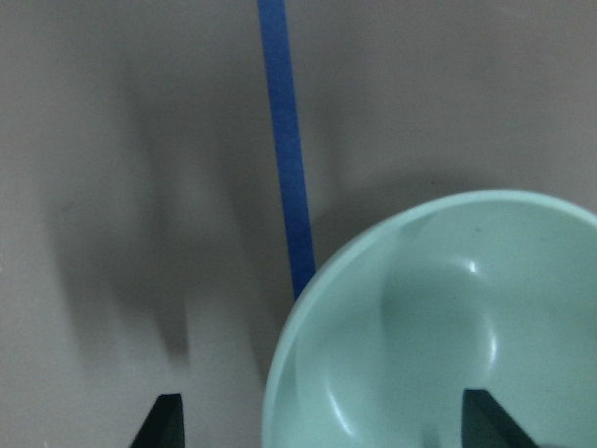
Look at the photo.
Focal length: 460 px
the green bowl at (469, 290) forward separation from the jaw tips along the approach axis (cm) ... 2.4
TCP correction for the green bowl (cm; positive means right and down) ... [6.0, -3.4]
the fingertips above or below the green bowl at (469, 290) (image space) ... below
